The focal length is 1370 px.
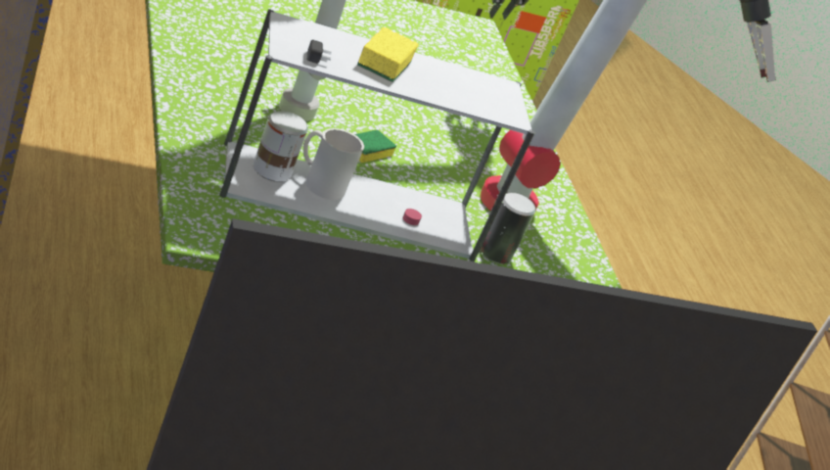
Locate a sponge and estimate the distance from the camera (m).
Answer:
(375, 146), 2.682 m

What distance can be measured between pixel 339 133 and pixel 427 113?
463 millimetres

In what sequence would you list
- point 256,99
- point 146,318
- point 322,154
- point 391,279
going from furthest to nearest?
point 146,318 → point 322,154 → point 256,99 → point 391,279

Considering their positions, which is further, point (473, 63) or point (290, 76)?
point (473, 63)

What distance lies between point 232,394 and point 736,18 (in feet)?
12.58

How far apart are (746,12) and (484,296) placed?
3.746 feet

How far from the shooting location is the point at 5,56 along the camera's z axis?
248.5 cm

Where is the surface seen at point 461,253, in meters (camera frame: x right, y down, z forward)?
(0.085, 0.033, 2.511)

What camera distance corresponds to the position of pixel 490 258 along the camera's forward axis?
2.53 metres

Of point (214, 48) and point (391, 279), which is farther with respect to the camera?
point (214, 48)

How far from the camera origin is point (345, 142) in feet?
8.25

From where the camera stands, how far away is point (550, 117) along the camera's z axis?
8.502 feet

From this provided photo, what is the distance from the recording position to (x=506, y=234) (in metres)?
2.50

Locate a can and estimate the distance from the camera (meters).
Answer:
(508, 229), 2.494 meters

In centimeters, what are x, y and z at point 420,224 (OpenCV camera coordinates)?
(1.0, -1.9, 253.9)

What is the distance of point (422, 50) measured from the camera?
3.18m

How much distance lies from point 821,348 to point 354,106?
6.312 ft

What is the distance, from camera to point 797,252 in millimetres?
4544

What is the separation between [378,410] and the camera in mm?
2002
